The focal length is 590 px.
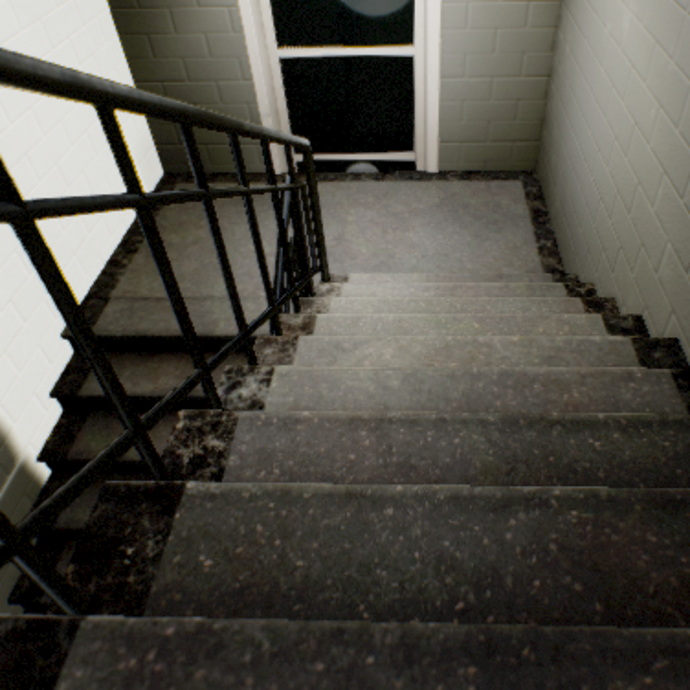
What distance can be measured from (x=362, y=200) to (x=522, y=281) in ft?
5.04

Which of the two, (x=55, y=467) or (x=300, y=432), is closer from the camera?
(x=300, y=432)

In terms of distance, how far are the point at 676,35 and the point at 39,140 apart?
10.4 ft

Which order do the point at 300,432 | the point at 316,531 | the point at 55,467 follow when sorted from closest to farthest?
1. the point at 316,531
2. the point at 300,432
3. the point at 55,467

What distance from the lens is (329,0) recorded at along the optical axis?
387cm

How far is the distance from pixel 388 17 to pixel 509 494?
3.81m

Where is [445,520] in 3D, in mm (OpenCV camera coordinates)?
(182, 306, 1062)

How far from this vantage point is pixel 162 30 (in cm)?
398

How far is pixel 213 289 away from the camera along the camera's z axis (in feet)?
12.3

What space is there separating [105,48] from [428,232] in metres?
2.47

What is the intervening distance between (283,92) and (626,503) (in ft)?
13.5

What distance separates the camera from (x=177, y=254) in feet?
13.3

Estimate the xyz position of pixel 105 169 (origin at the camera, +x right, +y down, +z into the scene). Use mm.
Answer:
(-1575, -1184, 3979)

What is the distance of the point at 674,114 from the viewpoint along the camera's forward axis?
193cm

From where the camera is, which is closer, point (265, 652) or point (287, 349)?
point (265, 652)

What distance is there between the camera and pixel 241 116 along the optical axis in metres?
4.38

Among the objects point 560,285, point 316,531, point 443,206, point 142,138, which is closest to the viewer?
point 316,531

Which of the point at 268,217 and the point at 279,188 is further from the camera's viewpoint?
the point at 268,217

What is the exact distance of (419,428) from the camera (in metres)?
1.41

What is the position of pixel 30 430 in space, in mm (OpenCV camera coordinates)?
(-1670, 435, 3385)

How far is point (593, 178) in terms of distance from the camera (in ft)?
9.54

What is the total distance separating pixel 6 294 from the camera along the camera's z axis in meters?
3.14

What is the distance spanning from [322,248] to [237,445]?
1.85 metres
